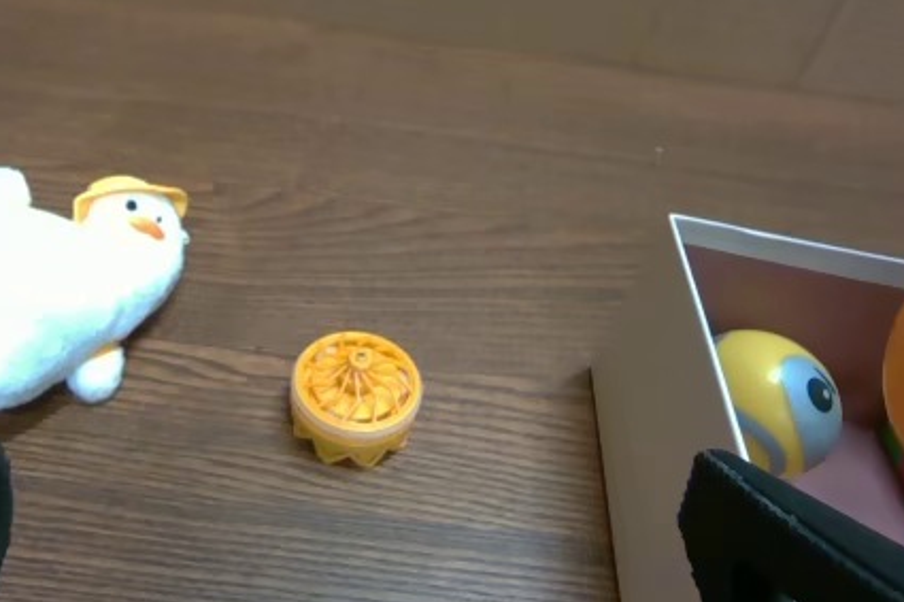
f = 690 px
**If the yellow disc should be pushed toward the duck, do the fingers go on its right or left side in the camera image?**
right

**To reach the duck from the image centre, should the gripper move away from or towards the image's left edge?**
towards

